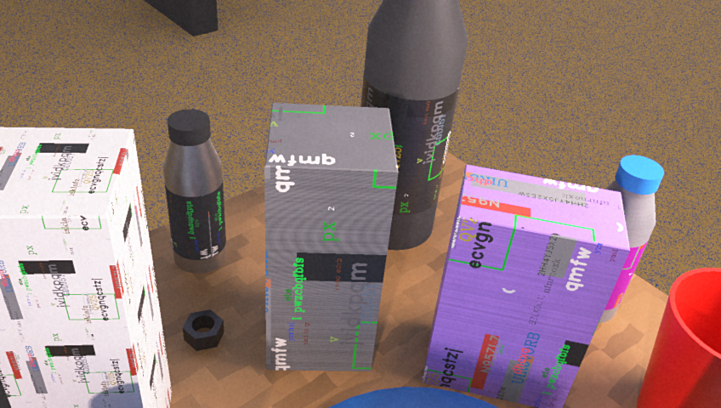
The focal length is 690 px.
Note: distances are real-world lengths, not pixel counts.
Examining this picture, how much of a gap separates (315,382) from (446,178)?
0.284 meters

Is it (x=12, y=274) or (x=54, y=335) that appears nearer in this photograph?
(x=12, y=274)

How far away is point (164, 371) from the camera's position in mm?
438

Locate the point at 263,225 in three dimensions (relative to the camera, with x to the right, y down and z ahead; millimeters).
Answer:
(-87, 19, 614)

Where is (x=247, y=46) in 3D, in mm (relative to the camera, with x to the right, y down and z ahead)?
(-471, -659, 2872)

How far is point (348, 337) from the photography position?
472 millimetres

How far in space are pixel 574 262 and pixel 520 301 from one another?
4.5 centimetres

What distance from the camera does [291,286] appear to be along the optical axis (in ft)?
1.442

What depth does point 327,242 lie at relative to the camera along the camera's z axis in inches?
16.43

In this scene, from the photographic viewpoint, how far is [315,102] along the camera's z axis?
2553 mm

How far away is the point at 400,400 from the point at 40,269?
255 mm

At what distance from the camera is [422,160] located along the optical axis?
21.51 inches

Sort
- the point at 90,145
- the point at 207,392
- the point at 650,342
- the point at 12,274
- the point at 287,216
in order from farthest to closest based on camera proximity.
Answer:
the point at 650,342 > the point at 207,392 > the point at 287,216 > the point at 90,145 > the point at 12,274

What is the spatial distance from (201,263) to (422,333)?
0.186 metres

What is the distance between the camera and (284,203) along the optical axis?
0.397m

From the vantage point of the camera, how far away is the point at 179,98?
2.501 metres

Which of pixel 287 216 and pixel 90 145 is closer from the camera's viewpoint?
pixel 90 145

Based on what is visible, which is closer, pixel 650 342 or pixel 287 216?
pixel 287 216

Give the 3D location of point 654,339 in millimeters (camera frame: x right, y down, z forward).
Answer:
(232, 107, 544)

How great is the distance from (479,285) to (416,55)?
0.561 feet

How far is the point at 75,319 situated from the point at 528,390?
11.89 inches

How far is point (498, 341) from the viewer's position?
0.452 metres

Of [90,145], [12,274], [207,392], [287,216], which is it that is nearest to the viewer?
[12,274]
